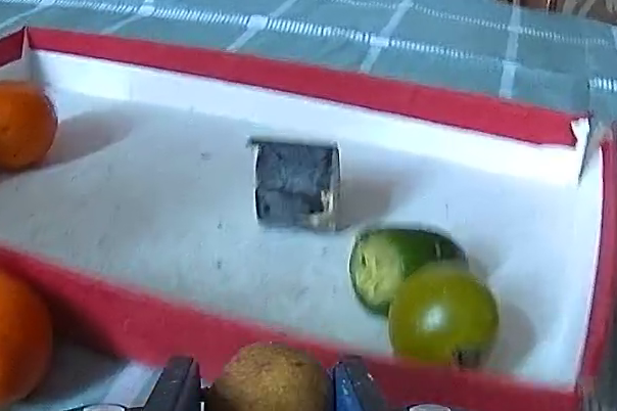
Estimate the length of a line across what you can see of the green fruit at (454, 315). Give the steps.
Physical span ≈ 3.3 cm
Endpoints: (391, 305), (499, 322)
Span in pixels = √((499 − 391)² + (322 − 305)²) = 109 px
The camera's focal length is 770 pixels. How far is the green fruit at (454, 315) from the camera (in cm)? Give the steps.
Distance from the camera = focal length × physical span ÷ span in pixels = 770 × 3.3 ÷ 109 = 23.3 cm
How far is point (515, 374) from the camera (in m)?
0.231
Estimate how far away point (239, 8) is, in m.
0.577
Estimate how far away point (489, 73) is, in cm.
47.9
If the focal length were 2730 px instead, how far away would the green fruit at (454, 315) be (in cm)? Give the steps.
Distance from the camera = focal length × physical span ÷ span in pixels = 2730 × 3.3 ÷ 109 = 82.7 cm
